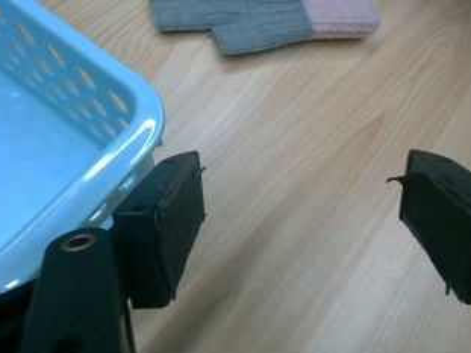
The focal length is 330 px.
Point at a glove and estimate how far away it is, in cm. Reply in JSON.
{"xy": [264, 23], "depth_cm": 22.4}
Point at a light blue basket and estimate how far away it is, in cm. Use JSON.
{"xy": [138, 128], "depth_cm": 9.5}
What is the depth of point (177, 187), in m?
0.085
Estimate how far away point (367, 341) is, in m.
0.160
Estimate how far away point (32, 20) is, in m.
0.107
